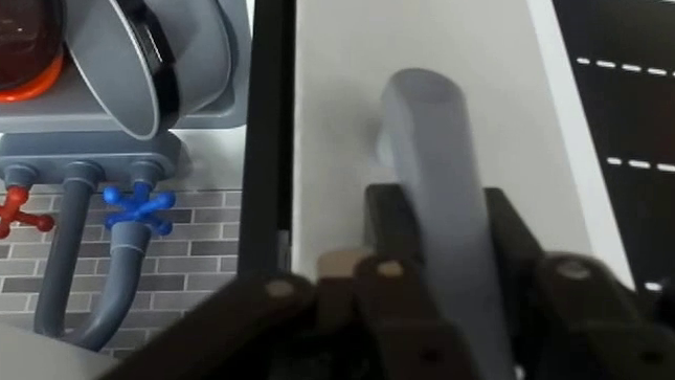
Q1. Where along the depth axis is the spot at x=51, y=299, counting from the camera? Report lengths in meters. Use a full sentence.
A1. The spot at x=51, y=299 lies at roughly 0.488 meters from the camera.

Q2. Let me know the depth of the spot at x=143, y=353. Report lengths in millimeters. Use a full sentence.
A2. From the viewpoint of this photo, the spot at x=143, y=353 is 105 millimeters away.

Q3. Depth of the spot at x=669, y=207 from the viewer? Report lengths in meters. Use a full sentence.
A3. Relative to the camera, the spot at x=669, y=207 sits at a depth of 0.211 meters.

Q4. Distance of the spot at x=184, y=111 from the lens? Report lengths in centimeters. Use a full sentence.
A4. The estimated depth of the spot at x=184, y=111 from the camera is 45.5 centimeters.

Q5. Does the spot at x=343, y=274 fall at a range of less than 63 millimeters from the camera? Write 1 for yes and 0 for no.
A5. 0

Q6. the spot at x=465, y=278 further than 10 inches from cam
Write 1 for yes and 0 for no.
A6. 0

